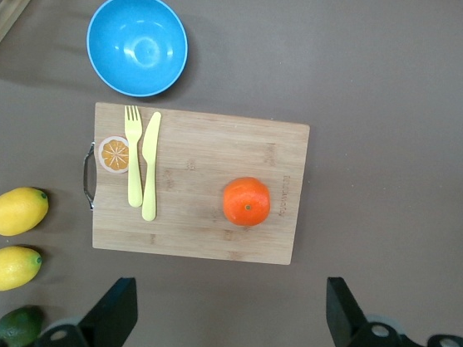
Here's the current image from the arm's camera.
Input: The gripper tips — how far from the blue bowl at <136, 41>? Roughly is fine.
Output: around 42cm
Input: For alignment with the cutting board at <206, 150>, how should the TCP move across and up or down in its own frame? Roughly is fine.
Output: left by 6cm, then up by 5cm
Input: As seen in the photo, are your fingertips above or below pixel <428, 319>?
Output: above
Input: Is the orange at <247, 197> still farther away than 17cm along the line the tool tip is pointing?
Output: yes
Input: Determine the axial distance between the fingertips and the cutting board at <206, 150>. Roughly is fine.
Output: around 35cm
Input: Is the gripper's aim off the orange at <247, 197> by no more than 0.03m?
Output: yes
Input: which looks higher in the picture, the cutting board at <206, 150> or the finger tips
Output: the cutting board at <206, 150>
